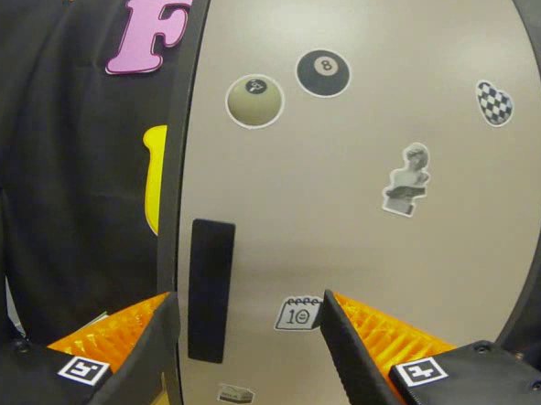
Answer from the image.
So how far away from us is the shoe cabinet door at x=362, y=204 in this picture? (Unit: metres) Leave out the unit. 0.221
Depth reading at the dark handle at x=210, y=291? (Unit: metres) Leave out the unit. 0.234
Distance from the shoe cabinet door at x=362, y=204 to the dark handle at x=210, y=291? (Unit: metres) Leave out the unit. 0.144
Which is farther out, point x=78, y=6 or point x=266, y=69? point x=78, y=6
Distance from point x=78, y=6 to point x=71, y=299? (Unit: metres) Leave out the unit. 1.105
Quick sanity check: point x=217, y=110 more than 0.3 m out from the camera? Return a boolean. false
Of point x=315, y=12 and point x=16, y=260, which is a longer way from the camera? point x=16, y=260
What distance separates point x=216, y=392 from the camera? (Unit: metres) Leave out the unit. 0.255
